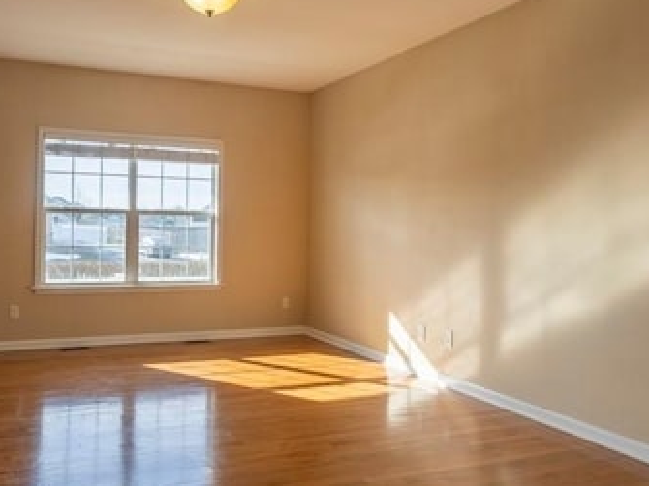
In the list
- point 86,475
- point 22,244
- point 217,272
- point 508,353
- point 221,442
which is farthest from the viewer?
point 217,272

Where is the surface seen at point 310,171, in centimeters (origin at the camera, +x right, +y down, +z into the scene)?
(-18, -80, 682)

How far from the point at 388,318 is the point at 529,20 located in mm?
2645

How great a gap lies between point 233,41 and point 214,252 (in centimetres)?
229

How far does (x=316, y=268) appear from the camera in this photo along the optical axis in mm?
6705

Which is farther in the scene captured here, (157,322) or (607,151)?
(157,322)

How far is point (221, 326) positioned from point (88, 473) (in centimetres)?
364

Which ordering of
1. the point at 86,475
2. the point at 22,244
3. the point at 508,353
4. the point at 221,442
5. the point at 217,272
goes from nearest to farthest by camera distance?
the point at 86,475 → the point at 221,442 → the point at 508,353 → the point at 22,244 → the point at 217,272

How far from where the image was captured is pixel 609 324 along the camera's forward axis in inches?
145

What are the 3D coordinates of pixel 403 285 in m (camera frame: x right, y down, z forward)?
(0.65, 0.37, 5.35)

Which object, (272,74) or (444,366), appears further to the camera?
(272,74)

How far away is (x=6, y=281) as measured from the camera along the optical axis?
5.30 meters

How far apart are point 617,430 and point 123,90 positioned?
16.1 ft

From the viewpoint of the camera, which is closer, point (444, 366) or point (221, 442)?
point (221, 442)

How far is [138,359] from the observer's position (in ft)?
17.2

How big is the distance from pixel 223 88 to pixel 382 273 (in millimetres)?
2587

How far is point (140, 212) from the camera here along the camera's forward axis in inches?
234

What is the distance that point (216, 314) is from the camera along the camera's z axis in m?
6.36

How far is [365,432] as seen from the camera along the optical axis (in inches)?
143

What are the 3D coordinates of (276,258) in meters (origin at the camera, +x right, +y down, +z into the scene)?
(-0.56, 0.17, 6.69)

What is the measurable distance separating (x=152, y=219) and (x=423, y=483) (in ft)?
13.2

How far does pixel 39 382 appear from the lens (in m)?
4.30

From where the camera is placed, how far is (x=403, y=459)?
3.25m
